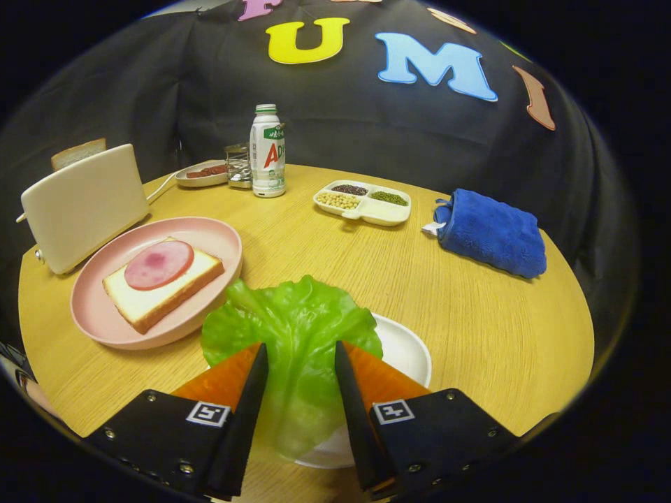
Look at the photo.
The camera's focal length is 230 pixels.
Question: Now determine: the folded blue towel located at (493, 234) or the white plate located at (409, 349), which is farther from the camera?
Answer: folded blue towel

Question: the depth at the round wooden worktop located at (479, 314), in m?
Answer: 0.203

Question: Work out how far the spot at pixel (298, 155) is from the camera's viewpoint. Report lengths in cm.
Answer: 65.7

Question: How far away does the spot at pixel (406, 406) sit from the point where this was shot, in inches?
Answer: 2.5

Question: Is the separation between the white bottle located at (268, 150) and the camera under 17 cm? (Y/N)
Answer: N

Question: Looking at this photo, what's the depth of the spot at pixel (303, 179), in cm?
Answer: 51.9

